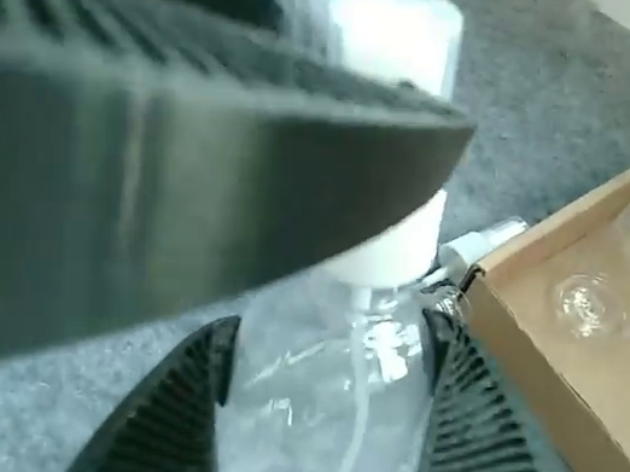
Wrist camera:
[request] What is the distance between the camera and pixel (462, 3)? No need to be exact. Reply in plain English.
[reply] That's 15 in.
[request] What is the distance between the camera and pixel (228, 384)? No need to be exact. Reply in plain English.
[reply] That's 4 in.
[request] What is the distance between the camera and pixel (614, 254)? No need to be exact. Reply in plain English.
[reply] That's 11 in.
[request] What is the distance between the camera and pixel (275, 359)? No need to be exact. Reply in plain English.
[reply] That's 4 in.
[request] What is the distance between the camera and pixel (39, 458)? No need to be exact. Reply in plain English.
[reply] That's 8 in.
[request] What is the distance between the camera and pixel (583, 128)? No need to be exact. Reply in plain English.
[reply] That's 13 in.
[request] the depth at pixel (600, 426)? No need to be exact. Reply in plain English.
[reply] Close to 7 in.
